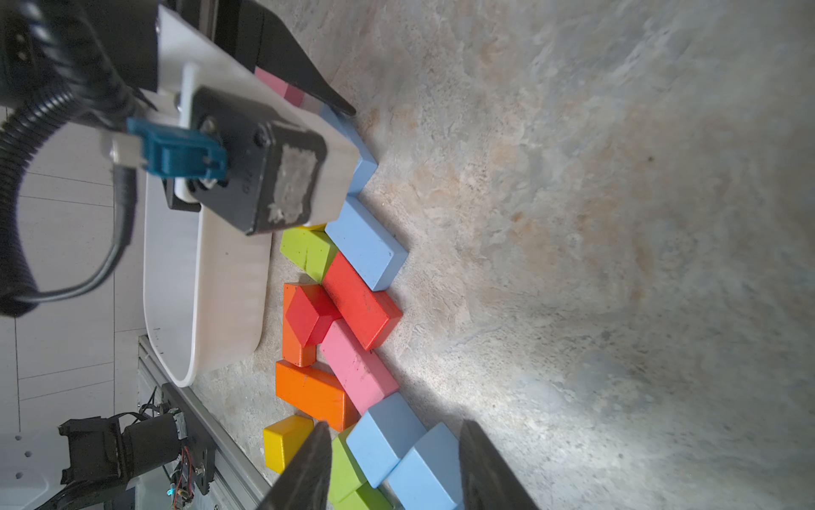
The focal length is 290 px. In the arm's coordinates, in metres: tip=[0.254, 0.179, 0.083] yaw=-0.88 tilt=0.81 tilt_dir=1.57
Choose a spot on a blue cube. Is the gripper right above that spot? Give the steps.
Blue cube: pixel (389, 429)
Spot straight below the gripper: (482, 375)
Offset right in the picture ≈ -0.045 m
Offset up in the picture ≈ -0.032 m
Picture right, in the arm's axes = (cos(yaw), sin(yaw)) = (cos(-0.88), sin(-0.88)) = (0.637, -0.771)
Picture up, in the arm's axes = (-sin(yaw), cos(yaw)) = (0.771, 0.637)
Move = offset right × picture right + offset up × picture up = -0.045 × (0.637, -0.771) + (-0.032) × (0.771, 0.637) = (-0.053, 0.014) m
New position = tip + move = (0.254, 0.179) + (-0.053, 0.014) = (0.201, 0.193) m
Length of the move = √((-0.053)² + 0.014²) = 0.055 m
Lined up (within 0.02 m)? 0.055 ≥ 0.02, so no
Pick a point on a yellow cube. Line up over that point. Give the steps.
Yellow cube: pixel (284, 436)
Spot straight below the gripper: (482, 375)
Offset right in the picture ≈ -0.149 m
Offset up in the picture ≈ -0.069 m
Picture right, in the arm's axes = (cos(yaw), sin(yaw)) = (cos(-0.88), sin(-0.88)) = (0.637, -0.771)
Picture up, in the arm's axes = (-sin(yaw), cos(yaw)) = (0.771, 0.637)
Move = offset right × picture right + offset up × picture up = -0.149 × (0.637, -0.771) + (-0.069) × (0.771, 0.637) = (-0.148, 0.071) m
New position = tip + move = (0.254, 0.179) + (-0.148, 0.071) = (0.106, 0.250) m
Length of the move = √((-0.148)² + 0.071²) = 0.164 m
Lined up already (within 0.02 m)? 0.164 ≥ 0.02, so no
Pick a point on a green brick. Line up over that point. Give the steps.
Green brick: pixel (307, 247)
Spot straight below the gripper: (482, 375)
Offset right in the picture ≈ -0.130 m
Offset up in the picture ≈ 0.069 m
Picture right, in the arm's axes = (cos(yaw), sin(yaw)) = (cos(-0.88), sin(-0.88)) = (0.637, -0.771)
Picture up, in the arm's axes = (-sin(yaw), cos(yaw)) = (0.771, 0.637)
Move = offset right × picture right + offset up × picture up = -0.130 × (0.637, -0.771) + 0.069 × (0.771, 0.637) = (-0.030, 0.144) m
New position = tip + move = (0.254, 0.179) + (-0.030, 0.144) = (0.224, 0.323) m
Length of the move = √((-0.030)² + 0.144²) = 0.147 m
Lined up already (within 0.02 m)? 0.147 ≥ 0.02, so no
